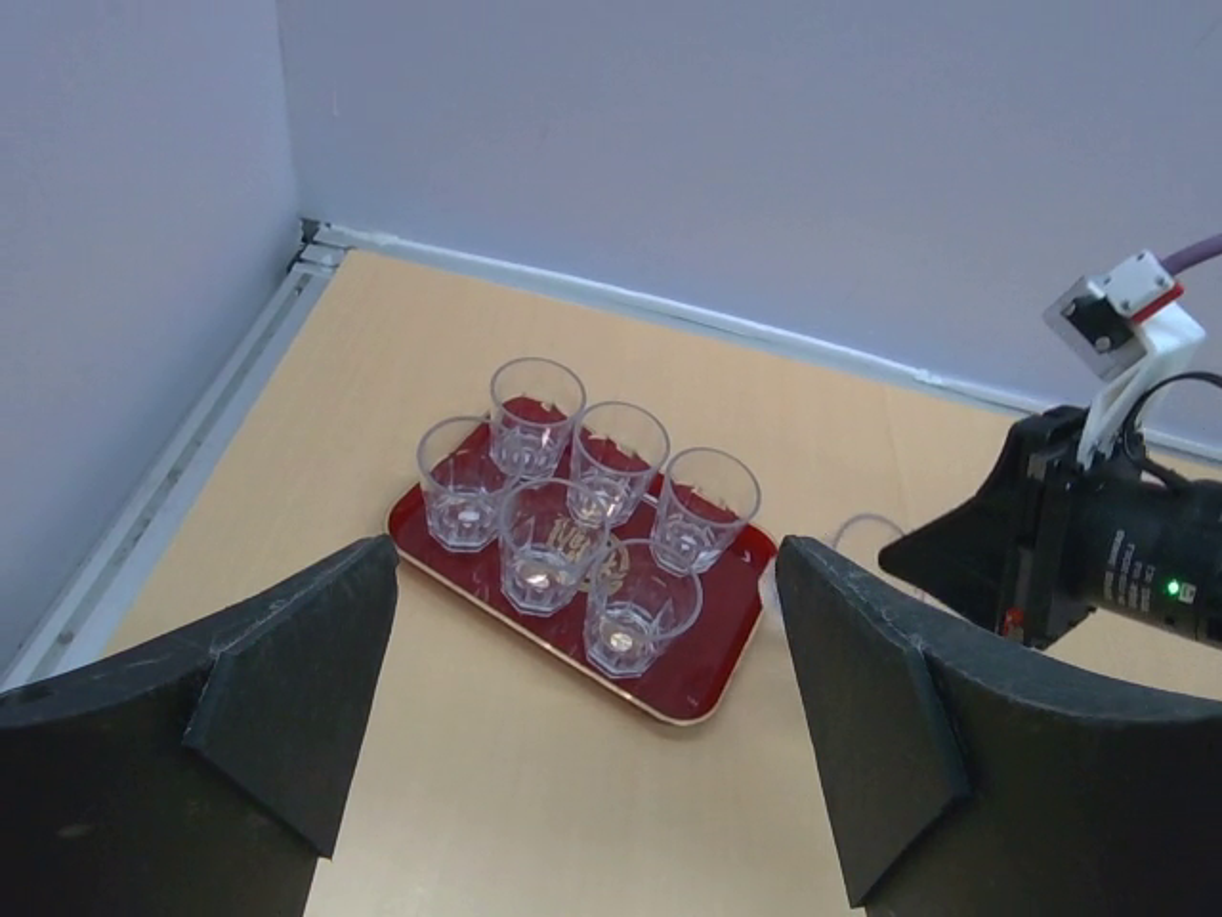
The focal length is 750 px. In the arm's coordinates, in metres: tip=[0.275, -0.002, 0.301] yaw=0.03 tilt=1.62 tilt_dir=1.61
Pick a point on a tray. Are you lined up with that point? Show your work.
Tray: pixel (680, 692)
Where the gripper would land if it went straight down: (477, 895)
Gap right in the picture ≈ 0.108 m
Gap up in the picture ≈ 0.115 m
Picture right, in the arm's axes = (cos(yaw), sin(yaw)) = (cos(0.03), sin(0.03)) = (1.000, 0.030)
Picture up, in the arm's axes = (-sin(yaw), cos(yaw)) = (-0.030, 1.000)
Move = gap right × picture right + gap up × picture up = 0.108 × (1.000, 0.030) + 0.115 × (-0.030, 1.000) = (0.105, 0.118) m
New position = tip + move = (0.275, -0.002) + (0.105, 0.118) = (0.380, 0.116) m
Distance to move = √(0.105² + 0.118²) = 0.158 m
Lined up (within 0.02 m)? 0.158 ≥ 0.02, so no
